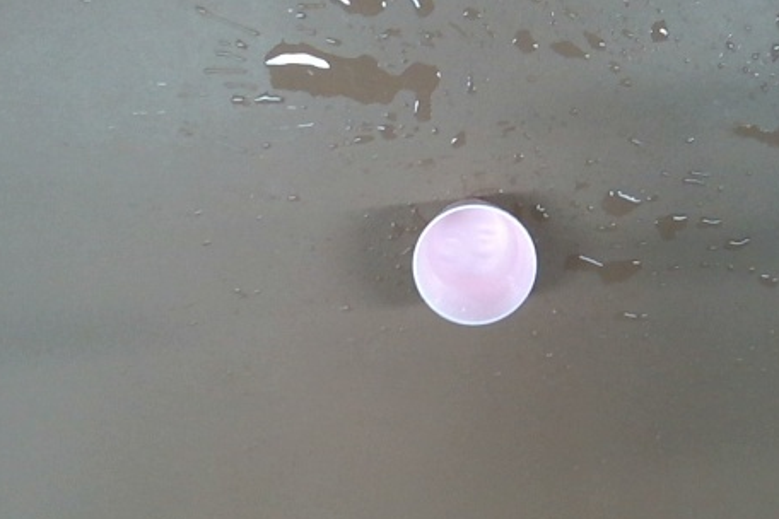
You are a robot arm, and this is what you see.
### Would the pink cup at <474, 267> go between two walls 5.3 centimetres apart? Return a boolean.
False

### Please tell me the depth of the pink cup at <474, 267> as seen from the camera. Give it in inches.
18.3

